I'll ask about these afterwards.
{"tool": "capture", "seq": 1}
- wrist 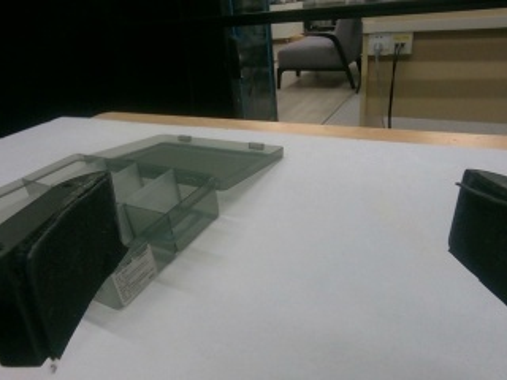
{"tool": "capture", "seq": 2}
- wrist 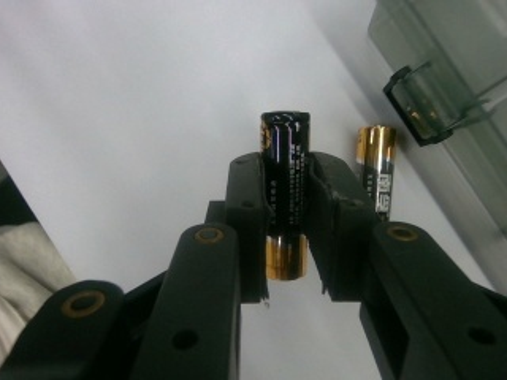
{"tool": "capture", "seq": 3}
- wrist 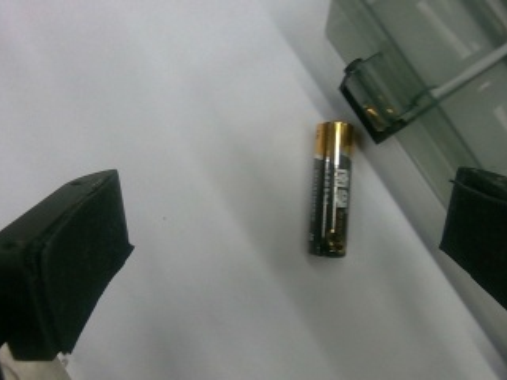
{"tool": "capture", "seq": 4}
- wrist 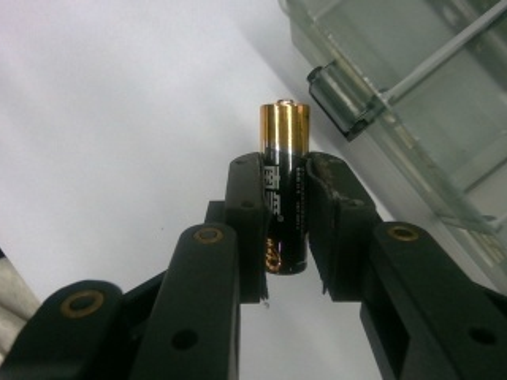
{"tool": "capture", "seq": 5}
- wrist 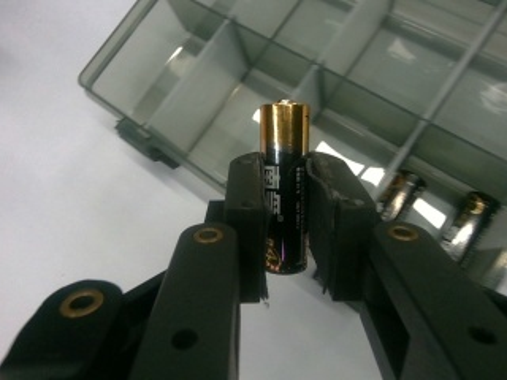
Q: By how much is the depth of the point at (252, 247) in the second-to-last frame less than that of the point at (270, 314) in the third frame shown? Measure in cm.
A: 6.1 cm
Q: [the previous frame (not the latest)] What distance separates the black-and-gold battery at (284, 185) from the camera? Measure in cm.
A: 9.2 cm
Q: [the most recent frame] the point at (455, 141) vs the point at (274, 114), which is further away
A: the point at (455, 141)
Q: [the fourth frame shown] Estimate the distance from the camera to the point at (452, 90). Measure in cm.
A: 13.7 cm
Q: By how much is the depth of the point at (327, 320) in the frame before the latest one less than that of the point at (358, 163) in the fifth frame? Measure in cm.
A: 2.5 cm
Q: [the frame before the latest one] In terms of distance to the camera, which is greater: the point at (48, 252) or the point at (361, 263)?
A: the point at (48, 252)
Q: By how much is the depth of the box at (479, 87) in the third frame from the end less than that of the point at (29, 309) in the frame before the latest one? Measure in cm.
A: 17.3 cm
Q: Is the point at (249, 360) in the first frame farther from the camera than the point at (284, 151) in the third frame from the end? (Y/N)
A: Y
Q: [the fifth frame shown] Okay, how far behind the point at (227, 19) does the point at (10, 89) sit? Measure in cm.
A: 7.9 cm
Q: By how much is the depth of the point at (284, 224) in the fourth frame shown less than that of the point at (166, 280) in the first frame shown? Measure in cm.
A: 16.0 cm
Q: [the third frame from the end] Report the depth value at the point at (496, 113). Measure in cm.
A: 13.0 cm
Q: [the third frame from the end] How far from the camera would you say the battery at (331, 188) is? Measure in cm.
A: 12.3 cm
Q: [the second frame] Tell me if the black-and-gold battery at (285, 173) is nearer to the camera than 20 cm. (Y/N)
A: Y
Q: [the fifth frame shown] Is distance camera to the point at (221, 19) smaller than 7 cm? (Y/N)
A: N
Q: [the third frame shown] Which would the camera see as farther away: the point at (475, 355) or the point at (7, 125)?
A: the point at (7, 125)
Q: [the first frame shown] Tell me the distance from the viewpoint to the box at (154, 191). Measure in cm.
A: 31.0 cm
